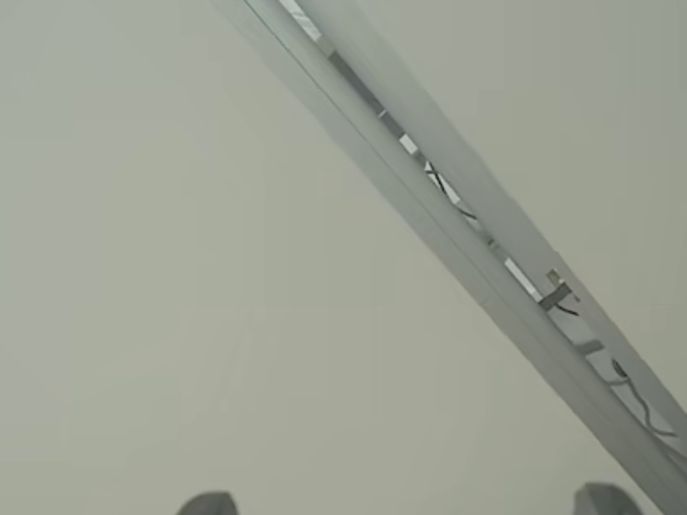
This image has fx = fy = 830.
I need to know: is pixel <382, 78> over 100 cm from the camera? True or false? false
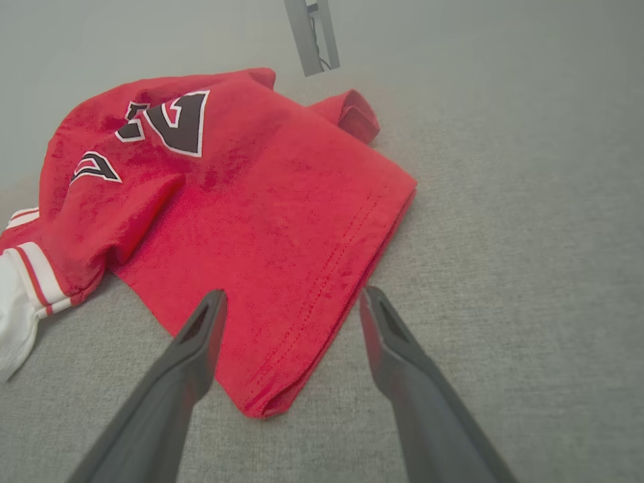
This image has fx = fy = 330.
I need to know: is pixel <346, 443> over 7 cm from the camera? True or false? true
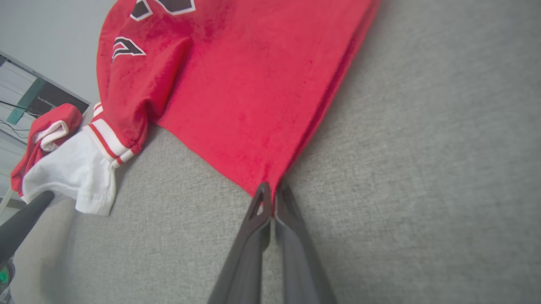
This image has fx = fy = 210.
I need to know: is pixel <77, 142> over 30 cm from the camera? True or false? false
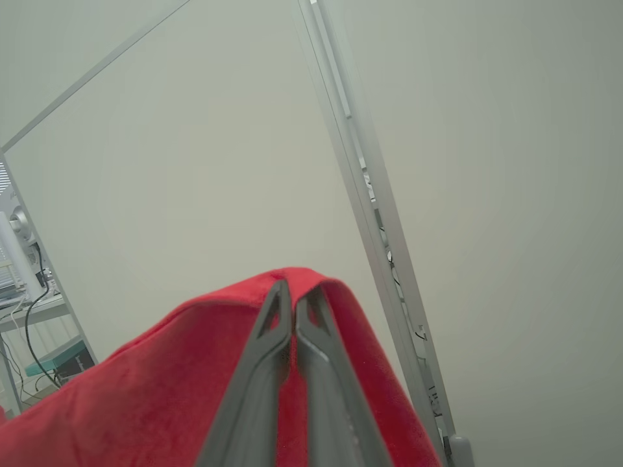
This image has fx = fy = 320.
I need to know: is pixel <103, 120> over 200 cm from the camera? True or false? false
